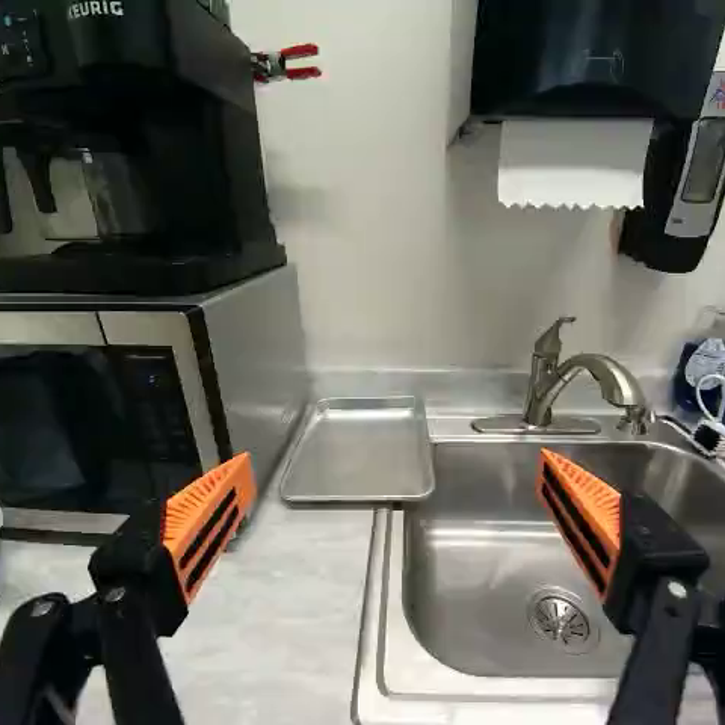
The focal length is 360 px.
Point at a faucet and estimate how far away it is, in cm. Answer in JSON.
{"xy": [621, 388], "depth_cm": 48.8}
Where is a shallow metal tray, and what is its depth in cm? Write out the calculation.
Pixel: (363, 452)
Endpoints: (295, 450), (429, 450)
Size in the image = 429 − 295 = 134 px
Physical size ≈ 24.4 cm
Distance = focal length × physical size / size in the image = 360 × 24.4 / 134 = 65.6 cm
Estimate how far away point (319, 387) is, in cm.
81.7
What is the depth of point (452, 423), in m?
0.766
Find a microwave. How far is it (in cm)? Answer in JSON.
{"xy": [91, 407], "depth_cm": 38.3}
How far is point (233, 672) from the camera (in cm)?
34.6
